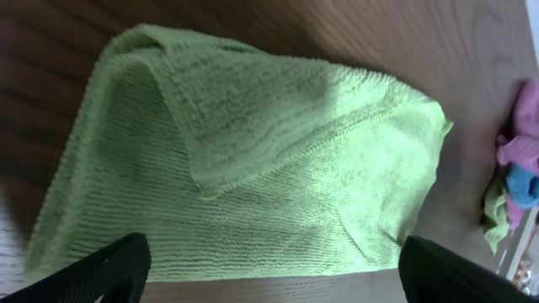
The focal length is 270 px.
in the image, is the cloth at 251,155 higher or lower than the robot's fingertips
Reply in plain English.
The cloth at 251,155 is higher in the image.
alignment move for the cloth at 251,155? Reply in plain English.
0.3 inches left and 0.7 inches up should do it.
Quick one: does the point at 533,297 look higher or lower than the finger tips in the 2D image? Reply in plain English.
The point at 533,297 is lower in the 2D image.
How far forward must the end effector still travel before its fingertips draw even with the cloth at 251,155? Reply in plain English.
1.4 inches in the pointing direction.
